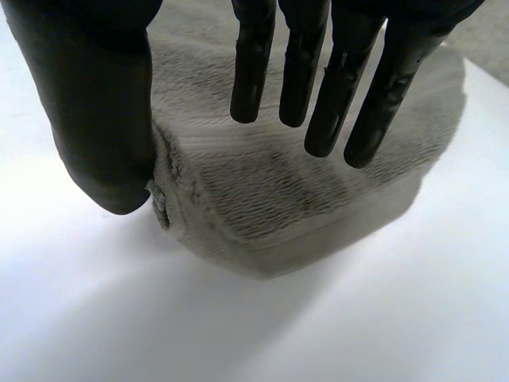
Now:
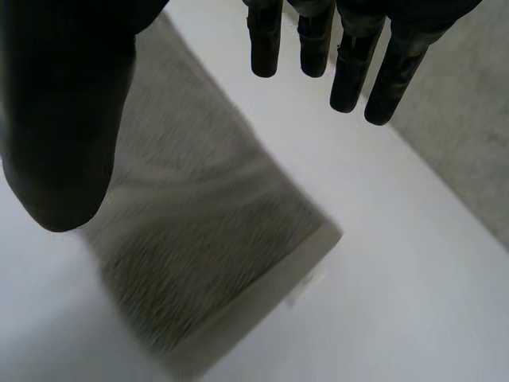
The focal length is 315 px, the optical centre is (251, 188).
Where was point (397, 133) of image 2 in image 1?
[489, 74]
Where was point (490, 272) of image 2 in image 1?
out of view
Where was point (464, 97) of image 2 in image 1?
out of view
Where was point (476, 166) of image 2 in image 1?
out of view
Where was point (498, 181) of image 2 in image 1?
out of view
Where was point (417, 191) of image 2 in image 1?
out of view
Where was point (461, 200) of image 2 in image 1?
out of view
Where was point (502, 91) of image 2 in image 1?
out of view
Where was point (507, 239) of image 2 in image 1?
out of view
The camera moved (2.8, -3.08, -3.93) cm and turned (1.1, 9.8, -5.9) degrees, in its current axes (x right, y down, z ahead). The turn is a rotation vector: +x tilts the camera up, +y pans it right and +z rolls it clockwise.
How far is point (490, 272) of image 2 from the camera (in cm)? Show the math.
Same point in image 1: out of view, so can't triangulate
Depth by eye ~ 47.5 cm
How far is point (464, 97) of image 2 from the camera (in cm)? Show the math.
Same point in image 1: out of view, so can't triangulate
Depth by eye ~ 52.3 cm
